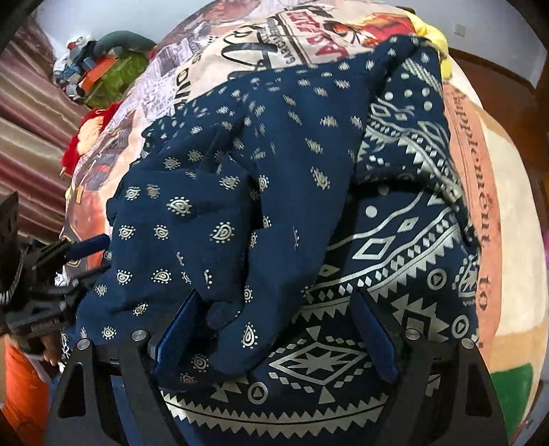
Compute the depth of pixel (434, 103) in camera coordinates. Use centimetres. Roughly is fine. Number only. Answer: 12
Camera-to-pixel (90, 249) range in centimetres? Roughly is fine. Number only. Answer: 16
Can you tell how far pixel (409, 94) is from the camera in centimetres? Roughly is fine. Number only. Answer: 13
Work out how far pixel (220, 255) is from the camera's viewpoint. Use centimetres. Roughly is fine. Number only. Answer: 11
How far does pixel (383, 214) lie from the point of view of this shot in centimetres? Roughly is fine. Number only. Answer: 13
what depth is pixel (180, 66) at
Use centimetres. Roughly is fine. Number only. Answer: 31
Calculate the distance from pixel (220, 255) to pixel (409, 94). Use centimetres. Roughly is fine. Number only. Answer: 19
